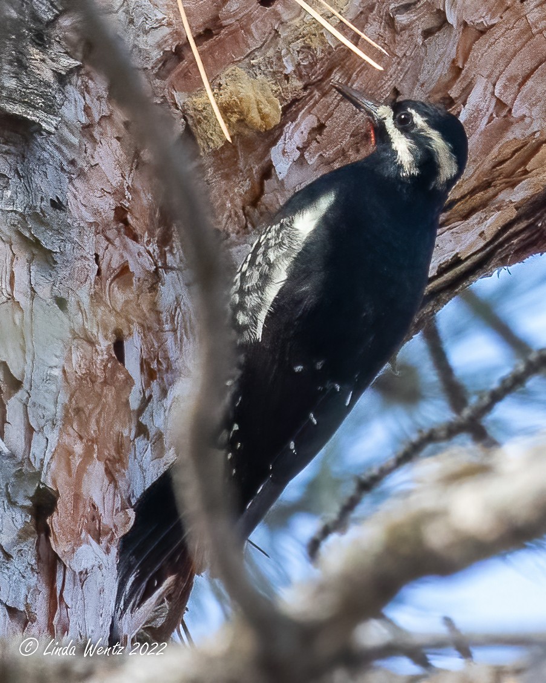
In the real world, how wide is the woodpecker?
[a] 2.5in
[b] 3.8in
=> a
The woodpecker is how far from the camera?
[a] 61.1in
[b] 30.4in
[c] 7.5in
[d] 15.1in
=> d
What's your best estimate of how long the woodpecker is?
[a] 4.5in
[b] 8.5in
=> b
